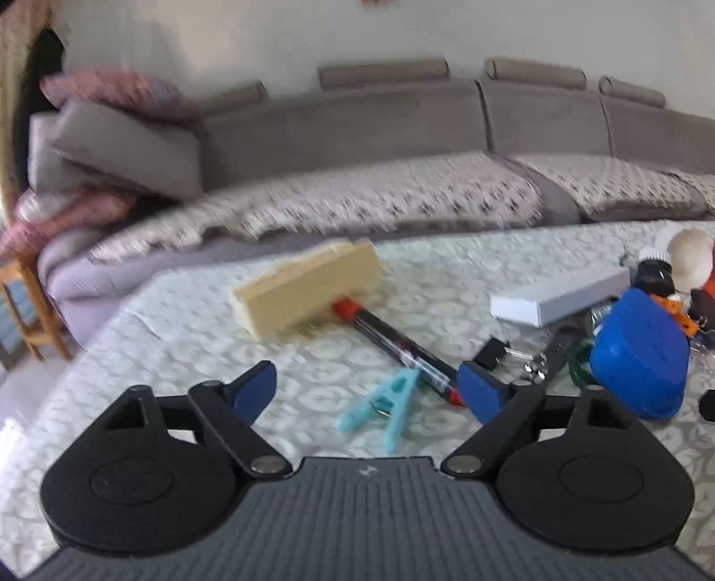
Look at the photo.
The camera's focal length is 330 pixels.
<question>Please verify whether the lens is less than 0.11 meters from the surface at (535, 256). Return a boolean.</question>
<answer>False</answer>
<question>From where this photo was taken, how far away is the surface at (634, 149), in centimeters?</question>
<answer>Roughly 99.8 centimeters from the viewpoint.</answer>
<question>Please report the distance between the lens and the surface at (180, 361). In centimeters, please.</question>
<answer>Roughly 16.7 centimeters.</answer>
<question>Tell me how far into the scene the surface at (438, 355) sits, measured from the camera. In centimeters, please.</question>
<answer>15.3 centimeters from the camera.</answer>
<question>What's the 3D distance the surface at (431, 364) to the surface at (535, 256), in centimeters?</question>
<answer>Approximately 14.7 centimeters.</answer>
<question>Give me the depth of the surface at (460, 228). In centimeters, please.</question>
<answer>It's about 54.3 centimeters away.</answer>
